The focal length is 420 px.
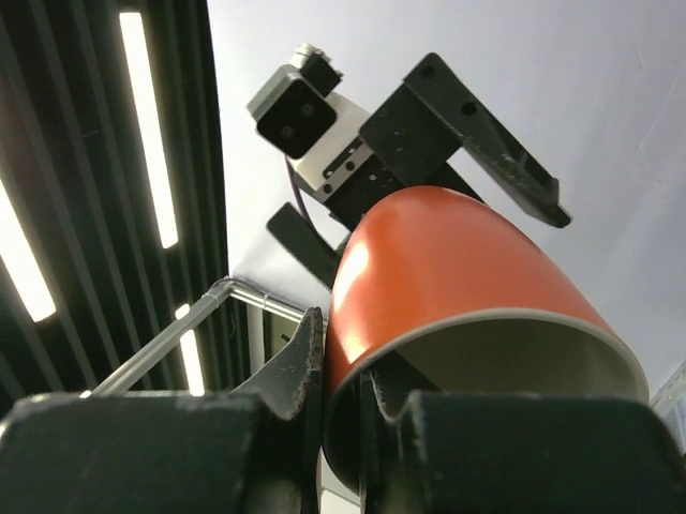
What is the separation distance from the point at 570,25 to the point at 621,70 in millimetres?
84

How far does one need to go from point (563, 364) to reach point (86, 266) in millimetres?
2497

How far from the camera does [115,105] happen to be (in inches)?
79.07

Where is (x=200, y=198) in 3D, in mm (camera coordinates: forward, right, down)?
(2813, -982, -423)

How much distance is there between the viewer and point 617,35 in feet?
1.646

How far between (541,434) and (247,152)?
2.906 ft

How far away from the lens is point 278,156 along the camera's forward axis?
2.717 ft

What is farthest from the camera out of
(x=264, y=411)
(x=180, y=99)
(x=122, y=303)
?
(x=122, y=303)

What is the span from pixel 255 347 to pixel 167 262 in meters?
1.663

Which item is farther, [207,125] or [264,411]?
[207,125]

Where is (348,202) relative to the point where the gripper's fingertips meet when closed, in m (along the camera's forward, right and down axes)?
(0.125, 0.003, -0.058)

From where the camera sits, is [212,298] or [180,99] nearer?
[212,298]

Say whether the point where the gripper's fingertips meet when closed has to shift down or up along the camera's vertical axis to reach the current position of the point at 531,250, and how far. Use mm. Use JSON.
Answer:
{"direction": "up", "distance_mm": 23}

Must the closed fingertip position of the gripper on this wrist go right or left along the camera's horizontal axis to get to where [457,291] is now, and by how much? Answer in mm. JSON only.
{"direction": "right", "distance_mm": 27}

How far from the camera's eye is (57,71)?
168.5cm

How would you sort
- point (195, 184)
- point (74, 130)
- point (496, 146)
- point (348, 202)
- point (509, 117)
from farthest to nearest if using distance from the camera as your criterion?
point (195, 184), point (74, 130), point (509, 117), point (348, 202), point (496, 146)

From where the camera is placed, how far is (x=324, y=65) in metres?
0.244

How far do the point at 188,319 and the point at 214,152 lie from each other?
2023 mm

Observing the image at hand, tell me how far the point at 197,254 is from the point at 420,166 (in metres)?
2.974

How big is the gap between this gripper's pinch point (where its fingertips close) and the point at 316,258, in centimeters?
9.8

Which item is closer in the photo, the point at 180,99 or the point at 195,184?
the point at 180,99

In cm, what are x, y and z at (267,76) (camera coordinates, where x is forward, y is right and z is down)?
(74.3, -14.2, -32.9)

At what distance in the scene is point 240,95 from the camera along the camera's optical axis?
79.1 centimetres

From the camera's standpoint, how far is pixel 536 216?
0.197 m

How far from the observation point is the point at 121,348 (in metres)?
2.717

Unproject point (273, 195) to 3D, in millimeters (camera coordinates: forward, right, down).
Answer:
(886, -155, -140)

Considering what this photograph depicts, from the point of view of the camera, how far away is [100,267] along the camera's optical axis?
2.292 meters
